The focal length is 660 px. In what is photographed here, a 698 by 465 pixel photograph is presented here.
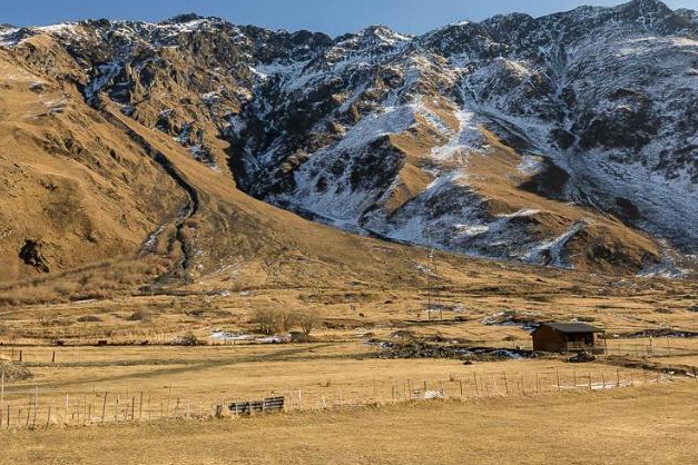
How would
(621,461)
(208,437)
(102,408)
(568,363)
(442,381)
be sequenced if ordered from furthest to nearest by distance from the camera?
(568,363)
(442,381)
(102,408)
(208,437)
(621,461)

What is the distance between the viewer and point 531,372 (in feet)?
189

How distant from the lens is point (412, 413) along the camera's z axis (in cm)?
3793

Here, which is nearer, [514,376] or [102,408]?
[102,408]

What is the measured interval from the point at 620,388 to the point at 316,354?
115 ft

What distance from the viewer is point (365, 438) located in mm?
31059

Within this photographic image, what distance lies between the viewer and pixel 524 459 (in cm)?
2627

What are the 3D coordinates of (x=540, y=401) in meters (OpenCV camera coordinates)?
(12.39, 10.86, 41.95)

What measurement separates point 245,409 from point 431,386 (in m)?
15.8

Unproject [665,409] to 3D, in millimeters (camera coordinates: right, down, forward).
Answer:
(18729, 10559, 37927)

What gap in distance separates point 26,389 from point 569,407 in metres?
37.4

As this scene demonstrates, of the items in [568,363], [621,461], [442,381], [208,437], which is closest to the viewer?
[621,461]

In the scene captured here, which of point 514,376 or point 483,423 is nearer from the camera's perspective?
point 483,423

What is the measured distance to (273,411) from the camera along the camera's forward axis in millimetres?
38589

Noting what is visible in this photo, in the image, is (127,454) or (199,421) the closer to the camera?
(127,454)

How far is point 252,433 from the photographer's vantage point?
3284 centimetres

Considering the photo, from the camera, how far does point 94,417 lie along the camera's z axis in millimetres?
37549

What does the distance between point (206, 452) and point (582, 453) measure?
15664 millimetres

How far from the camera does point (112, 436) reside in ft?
106

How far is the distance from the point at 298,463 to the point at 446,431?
906 centimetres

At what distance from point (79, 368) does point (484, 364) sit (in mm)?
37331

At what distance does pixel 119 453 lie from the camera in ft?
95.1

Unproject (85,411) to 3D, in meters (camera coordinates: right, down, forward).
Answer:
(-14.66, 10.12, 39.94)
